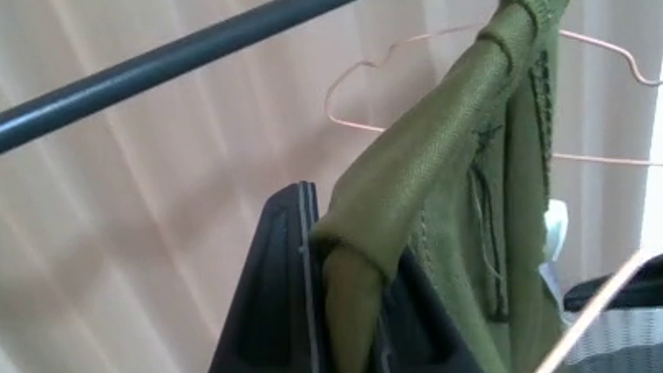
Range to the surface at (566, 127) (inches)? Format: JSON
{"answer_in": 39.4}

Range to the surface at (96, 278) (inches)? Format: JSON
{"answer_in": 24.0}

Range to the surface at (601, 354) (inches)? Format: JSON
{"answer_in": 36.2}

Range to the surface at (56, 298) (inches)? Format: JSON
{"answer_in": 23.8}

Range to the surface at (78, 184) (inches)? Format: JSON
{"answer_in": 22.2}

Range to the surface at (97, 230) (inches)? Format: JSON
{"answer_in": 23.2}

